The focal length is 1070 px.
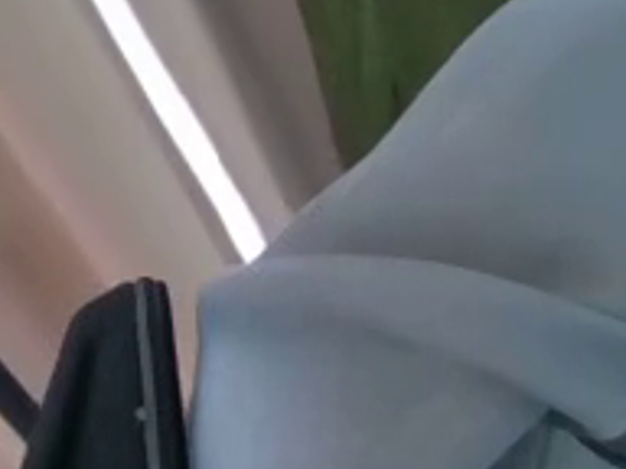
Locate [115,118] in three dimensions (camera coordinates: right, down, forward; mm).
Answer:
(-138, -80, 737)

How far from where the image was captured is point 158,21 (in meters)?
0.681

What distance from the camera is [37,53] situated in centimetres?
70.1

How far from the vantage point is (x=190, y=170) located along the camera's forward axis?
0.773 meters

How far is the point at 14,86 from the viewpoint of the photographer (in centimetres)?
73.2

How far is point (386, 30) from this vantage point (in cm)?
70.3

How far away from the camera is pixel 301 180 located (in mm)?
815

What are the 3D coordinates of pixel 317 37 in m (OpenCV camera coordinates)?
(-0.002, -0.128, 0.735)

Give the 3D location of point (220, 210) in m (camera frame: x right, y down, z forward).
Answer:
(-0.072, -0.018, 0.803)

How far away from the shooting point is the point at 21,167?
79.8 centimetres

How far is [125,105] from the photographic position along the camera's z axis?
72.9 centimetres

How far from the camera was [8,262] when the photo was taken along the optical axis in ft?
2.682
